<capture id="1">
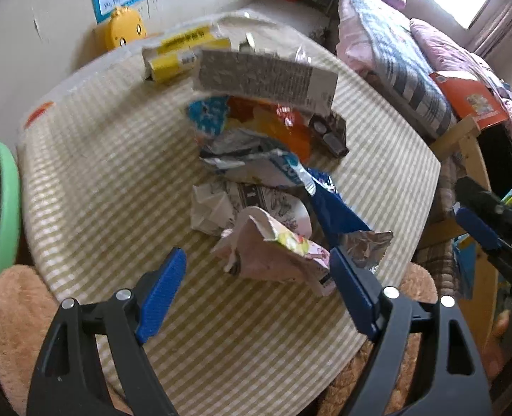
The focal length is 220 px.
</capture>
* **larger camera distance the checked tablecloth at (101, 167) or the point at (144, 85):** the point at (144, 85)
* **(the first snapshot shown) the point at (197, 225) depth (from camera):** 6.4 in
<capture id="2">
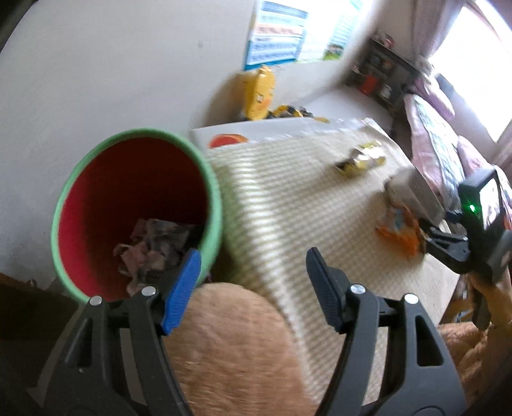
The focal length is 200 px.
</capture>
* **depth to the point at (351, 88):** 71.4 in
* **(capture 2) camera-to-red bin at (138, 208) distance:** 13.6 in
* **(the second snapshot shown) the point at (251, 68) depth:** 23.9 in
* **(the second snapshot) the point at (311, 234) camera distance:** 9.8 in
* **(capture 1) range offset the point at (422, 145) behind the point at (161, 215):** 4.5 in
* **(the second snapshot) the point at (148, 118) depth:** 16.9 in
